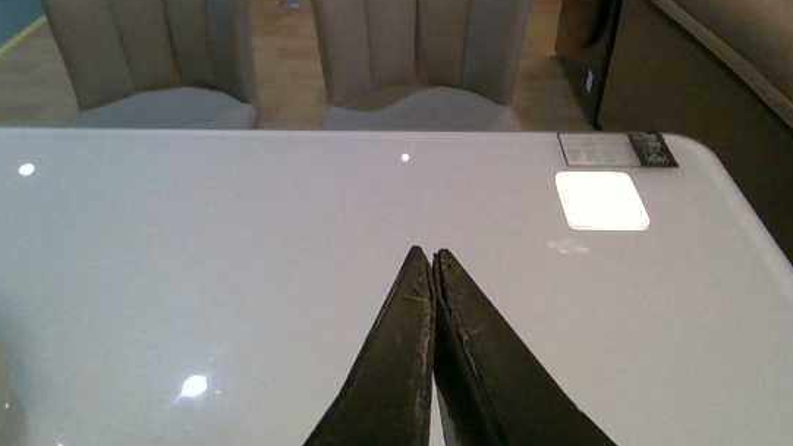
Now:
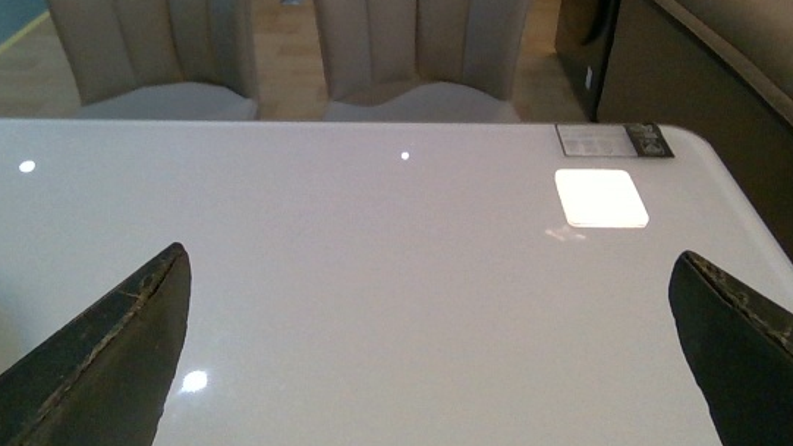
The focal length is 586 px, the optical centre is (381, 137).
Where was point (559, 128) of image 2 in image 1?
[561, 136]
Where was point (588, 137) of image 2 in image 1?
[591, 146]
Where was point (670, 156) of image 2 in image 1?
[674, 165]
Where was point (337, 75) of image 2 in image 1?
[337, 80]
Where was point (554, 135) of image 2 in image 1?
[556, 144]
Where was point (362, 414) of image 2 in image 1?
hidden
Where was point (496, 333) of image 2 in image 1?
hidden
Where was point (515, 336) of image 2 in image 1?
hidden
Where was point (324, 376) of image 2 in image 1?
[323, 393]
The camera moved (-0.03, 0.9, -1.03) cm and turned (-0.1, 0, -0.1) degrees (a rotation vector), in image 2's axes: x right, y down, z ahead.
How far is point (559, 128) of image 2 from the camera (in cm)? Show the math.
In image 1: (561, 136)
Lens distortion: small
With the camera's turn undone = (561, 136) rotated by (0.1, 0, 0.1) degrees = (561, 135)
Disparity in y = 135 - 128 = 7 px, too small to triangulate
Depth ≈ 80.2 cm
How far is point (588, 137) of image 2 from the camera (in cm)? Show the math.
In image 1: (591, 146)
Lens distortion: small
With the camera's turn undone = (591, 146) rotated by (0.1, 0, 0.1) degrees = (591, 145)
Disparity in y = 145 - 137 = 8 px, too small to triangulate
Depth ≈ 78.1 cm
